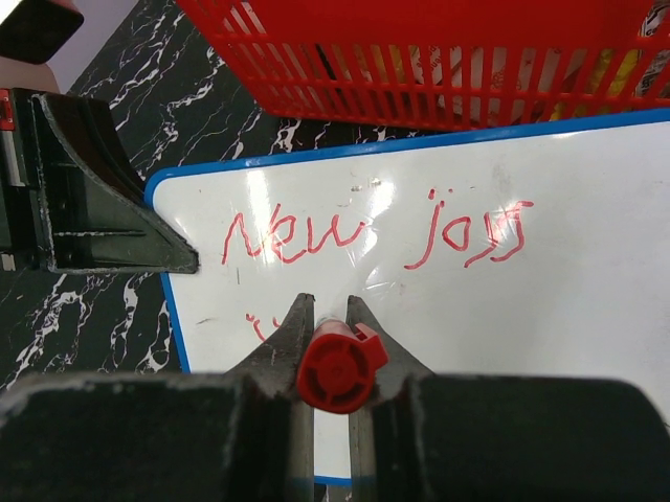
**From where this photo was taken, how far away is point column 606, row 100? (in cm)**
28.1 cm

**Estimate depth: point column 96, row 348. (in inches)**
15.3 in

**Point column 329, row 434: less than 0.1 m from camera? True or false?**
false

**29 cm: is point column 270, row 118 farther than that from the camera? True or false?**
true

